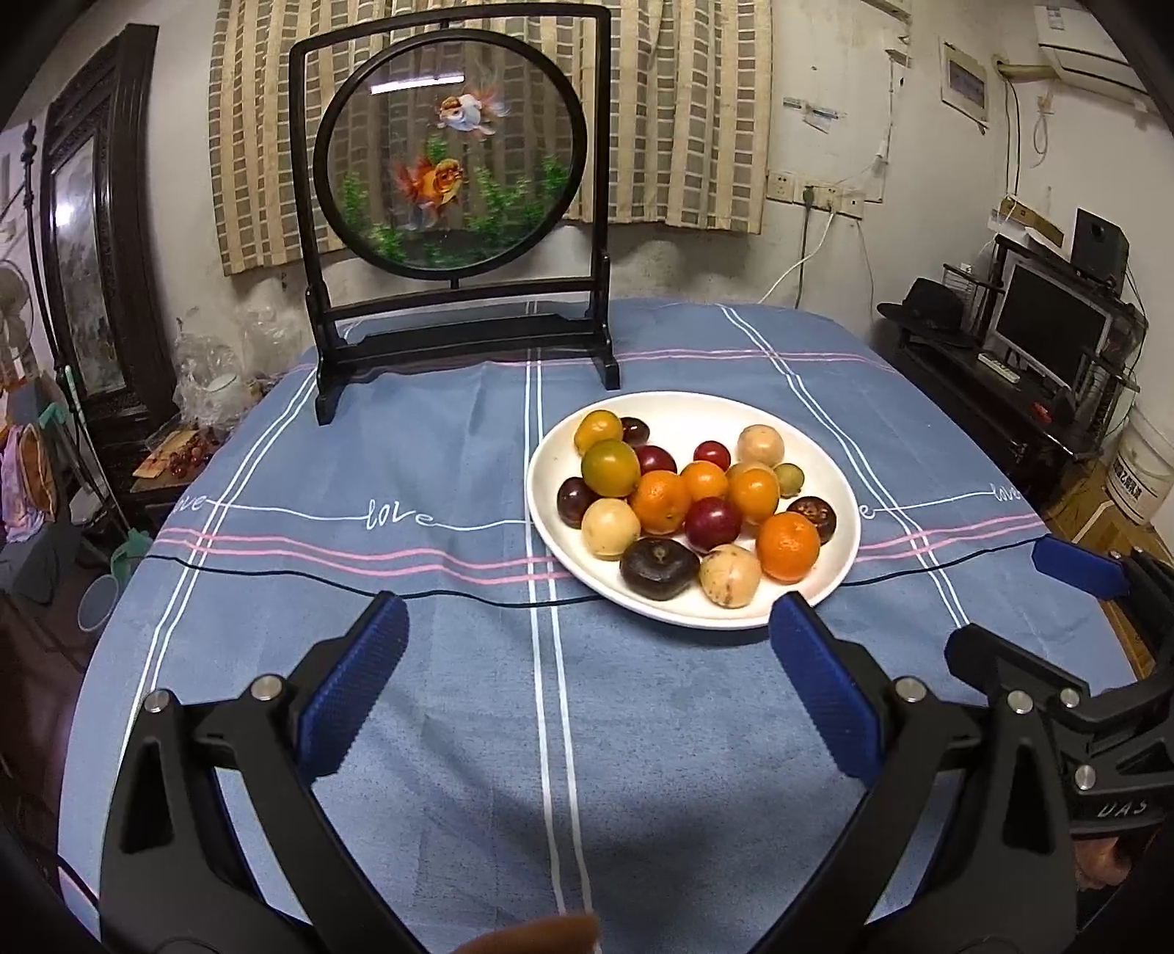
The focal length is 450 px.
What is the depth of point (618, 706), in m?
0.226
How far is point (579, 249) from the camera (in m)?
1.063
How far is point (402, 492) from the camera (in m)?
0.357
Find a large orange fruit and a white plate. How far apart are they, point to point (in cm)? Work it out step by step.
Large orange fruit: at (756, 485), depth: about 29.3 cm
White plate: at (679, 419), depth: about 41.7 cm
Offset across the image: about 6.4 cm
Depth offset = 41.7 - 29.3 = 12.4 cm
Total distance = sqrt(offset across the image^2 + depth offset^2) = sqrt(6.4^2 + 12.4^2) = 14.0 cm
